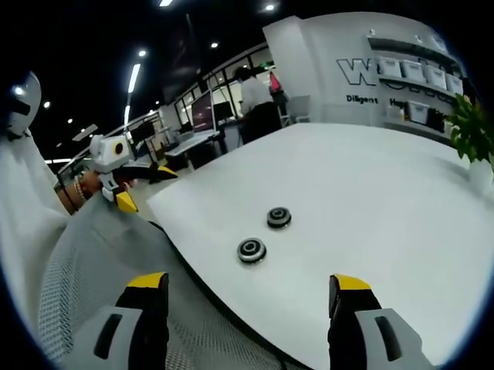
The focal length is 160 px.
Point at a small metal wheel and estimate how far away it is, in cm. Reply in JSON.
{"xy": [251, 250], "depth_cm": 22.5}
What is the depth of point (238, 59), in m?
2.831
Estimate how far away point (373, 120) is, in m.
1.729
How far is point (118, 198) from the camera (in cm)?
20.1
